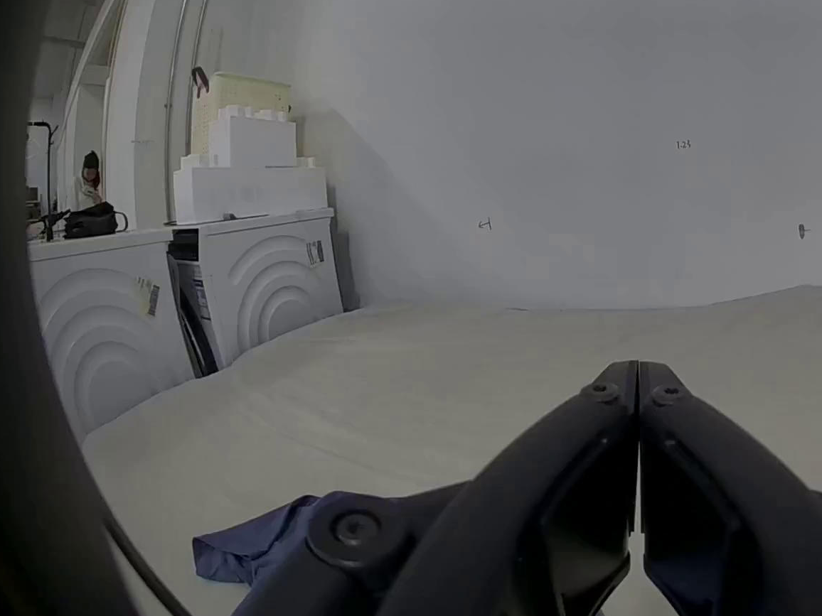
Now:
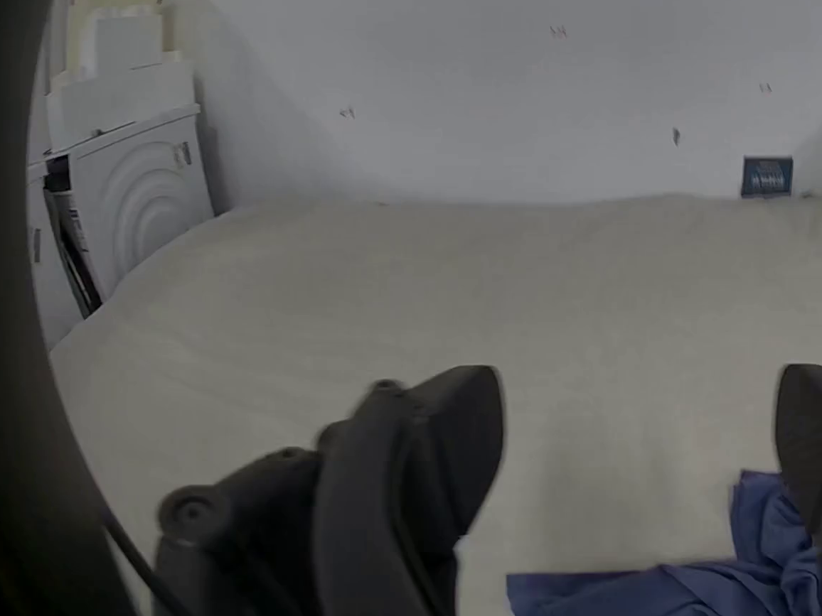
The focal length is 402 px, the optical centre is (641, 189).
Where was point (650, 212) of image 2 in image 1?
[785, 304]
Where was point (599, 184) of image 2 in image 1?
[731, 284]
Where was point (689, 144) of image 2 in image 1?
[813, 238]
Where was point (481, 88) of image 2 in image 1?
[614, 200]
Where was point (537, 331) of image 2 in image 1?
hidden
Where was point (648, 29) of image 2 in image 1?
[762, 132]
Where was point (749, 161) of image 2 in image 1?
out of view
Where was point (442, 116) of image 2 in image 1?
[578, 228]
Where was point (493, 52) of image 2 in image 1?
[623, 166]
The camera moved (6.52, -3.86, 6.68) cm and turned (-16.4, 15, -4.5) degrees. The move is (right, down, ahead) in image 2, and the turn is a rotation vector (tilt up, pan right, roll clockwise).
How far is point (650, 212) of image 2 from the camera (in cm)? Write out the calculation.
In image 1: (785, 304)
Lens distortion: too large to triangulate
Depth: about 104.3 cm
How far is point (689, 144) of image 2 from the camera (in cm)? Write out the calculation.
In image 1: (813, 238)
Lens distortion: too large to triangulate
Depth: about 118.0 cm
